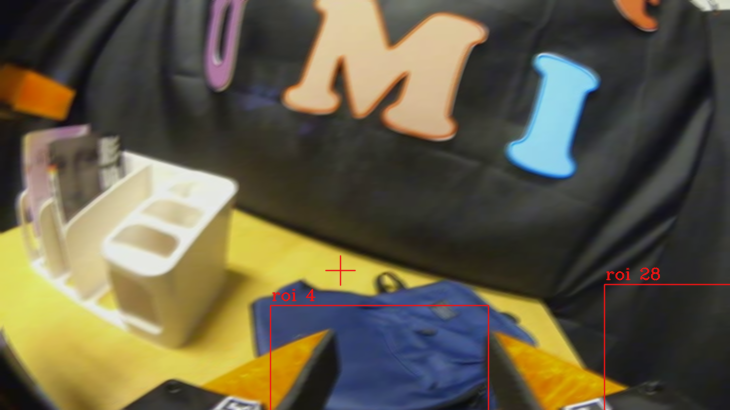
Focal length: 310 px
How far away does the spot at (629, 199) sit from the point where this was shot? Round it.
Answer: 58 centimetres
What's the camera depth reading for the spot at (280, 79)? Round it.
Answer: 65 centimetres
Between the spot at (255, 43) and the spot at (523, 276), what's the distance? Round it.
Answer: 98 centimetres
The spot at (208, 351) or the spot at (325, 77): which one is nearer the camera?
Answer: The spot at (208, 351)
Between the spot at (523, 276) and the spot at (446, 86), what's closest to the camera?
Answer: The spot at (446, 86)
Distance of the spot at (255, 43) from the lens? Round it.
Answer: 62 centimetres
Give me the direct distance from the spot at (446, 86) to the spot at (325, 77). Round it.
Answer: 27 centimetres
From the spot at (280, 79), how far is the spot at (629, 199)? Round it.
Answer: 96 centimetres
